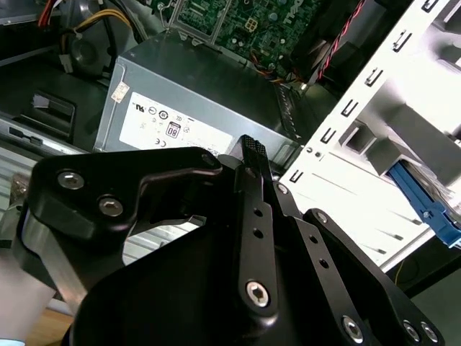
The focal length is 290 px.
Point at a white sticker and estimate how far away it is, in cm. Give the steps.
Pixel: (122, 88)
Opposite edges: (114, 100), (125, 84)
Span in pixels = √((125 - 114)² + (100 - 84)²) = 19 px
True span ≈ 1.4 cm
Depth = focal length · true span / span in pixels = 290 · 1.4 / 19 = 21.4 cm
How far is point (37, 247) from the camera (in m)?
0.075
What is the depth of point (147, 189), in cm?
9.0
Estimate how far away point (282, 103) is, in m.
0.271
